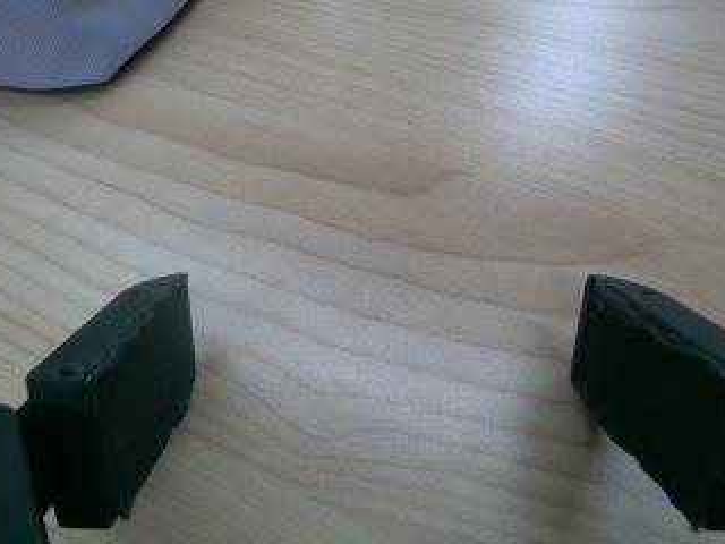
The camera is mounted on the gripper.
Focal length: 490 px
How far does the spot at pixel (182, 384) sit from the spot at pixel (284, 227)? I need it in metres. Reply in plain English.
Measured in 3D, the distance from the spot at pixel (284, 227) to the spot at pixel (182, 384) is 0.047 m.
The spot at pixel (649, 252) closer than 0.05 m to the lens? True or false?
False
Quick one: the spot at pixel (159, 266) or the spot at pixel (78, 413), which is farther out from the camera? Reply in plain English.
As for the spot at pixel (78, 413) and the spot at pixel (159, 266), the farther away is the spot at pixel (159, 266).
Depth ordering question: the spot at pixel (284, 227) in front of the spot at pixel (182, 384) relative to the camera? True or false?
False
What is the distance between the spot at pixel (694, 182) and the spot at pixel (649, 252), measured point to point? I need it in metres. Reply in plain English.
The distance separating the spot at pixel (694, 182) and the spot at pixel (649, 252) is roughly 0.028 m.
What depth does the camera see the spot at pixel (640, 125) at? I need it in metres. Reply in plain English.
Relative to the camera, the spot at pixel (640, 125) sits at a depth of 0.140 m.
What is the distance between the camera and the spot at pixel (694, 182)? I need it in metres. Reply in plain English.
The spot at pixel (694, 182) has a depth from the camera of 0.130 m.
